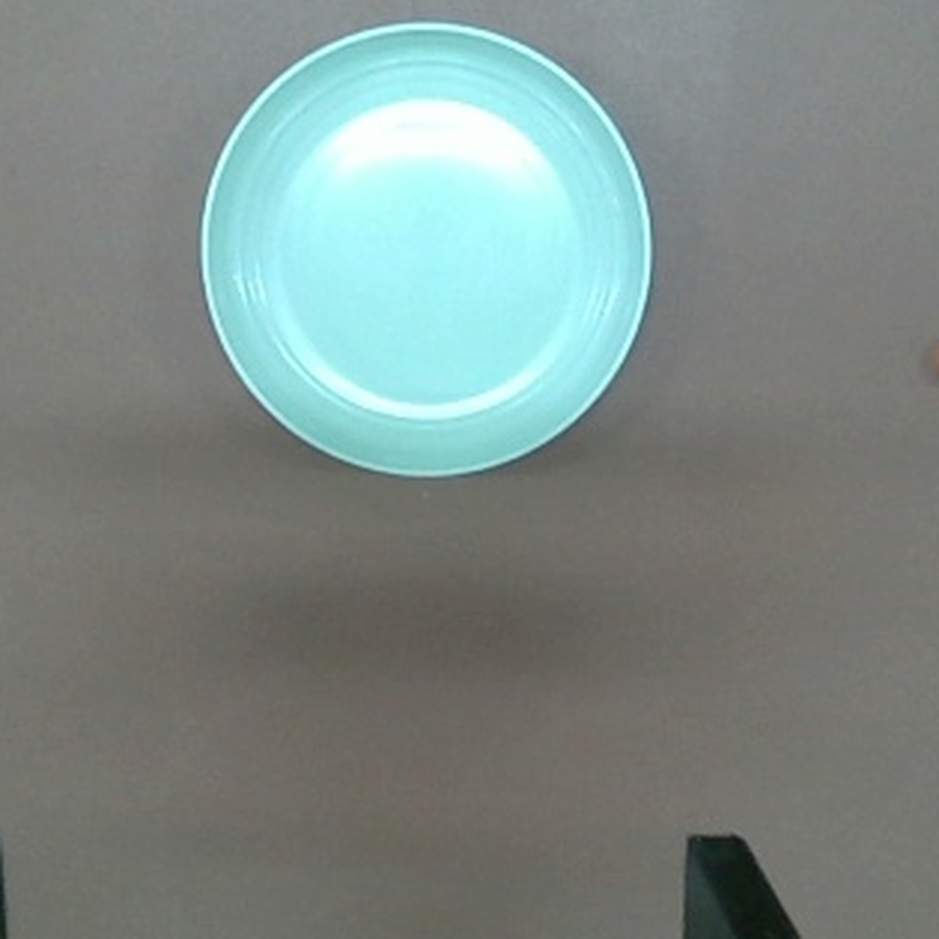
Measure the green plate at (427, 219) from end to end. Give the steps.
Actual span ≈ 19.7 cm
Edge pixels: (426, 25), (426, 475)
Span in pixels = 475 - 25 = 450 px
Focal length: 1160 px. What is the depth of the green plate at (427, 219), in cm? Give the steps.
Distance from the camera = focal length × actual span / span in pixels = 1160 × 19.7 / 450 = 50.8 cm
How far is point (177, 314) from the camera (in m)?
0.541
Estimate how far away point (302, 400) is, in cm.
52.9
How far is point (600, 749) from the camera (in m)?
0.578
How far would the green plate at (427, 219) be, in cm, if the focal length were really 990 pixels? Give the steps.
Distance from the camera = focal length × actual span / span in pixels = 990 × 19.7 / 450 = 43.3 cm
